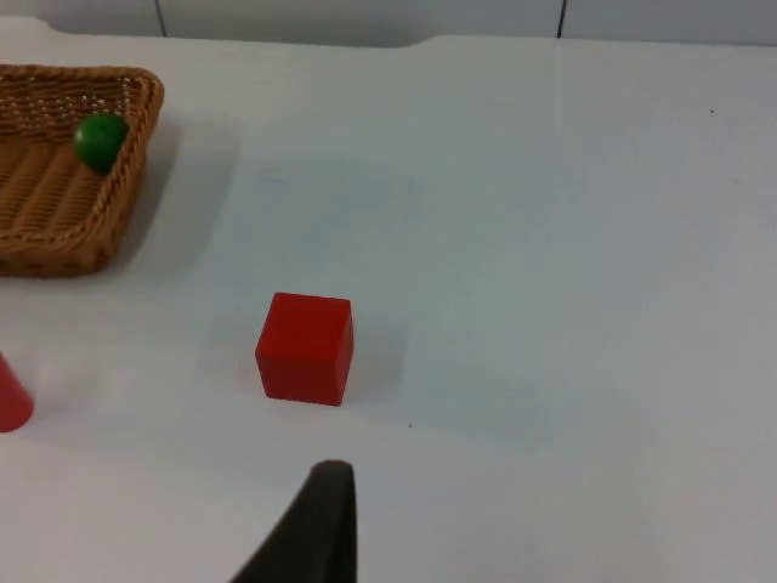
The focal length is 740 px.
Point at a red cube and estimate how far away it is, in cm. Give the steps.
Location: (305, 347)
Opposite edges: (298, 401), (311, 295)
Apparent size = sqrt((311 - 298)**2 + (401 - 295)**2) = 107 px
Actual size ~ 6.6 cm
Depth = focal length * actual size / apparent size = 740 * 6.6 / 107 = 45.6 cm
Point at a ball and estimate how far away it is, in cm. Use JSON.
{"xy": [101, 139], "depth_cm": 55.3}
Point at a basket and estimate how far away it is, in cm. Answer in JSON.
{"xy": [137, 146], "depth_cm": 52.6}
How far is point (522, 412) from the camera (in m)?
0.45
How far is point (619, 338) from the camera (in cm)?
48.9
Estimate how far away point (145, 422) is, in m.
0.45
